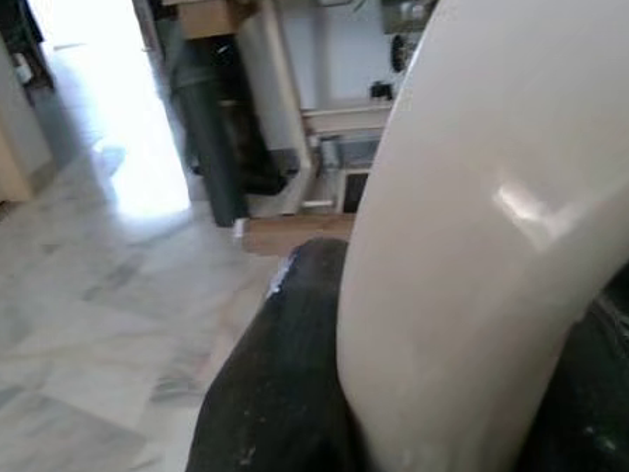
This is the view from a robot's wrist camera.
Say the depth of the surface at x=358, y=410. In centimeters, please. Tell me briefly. The surface at x=358, y=410 has a depth from the camera of 6.2 cm.
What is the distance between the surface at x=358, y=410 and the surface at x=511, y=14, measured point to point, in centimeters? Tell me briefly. A string stretched from the surface at x=358, y=410 to the surface at x=511, y=14 would measure 4.8 cm.
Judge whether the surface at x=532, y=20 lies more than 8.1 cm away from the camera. no
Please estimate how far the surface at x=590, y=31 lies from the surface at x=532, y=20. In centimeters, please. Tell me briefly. The surface at x=532, y=20 lies at a distance from the surface at x=590, y=31 of about 0.6 cm.
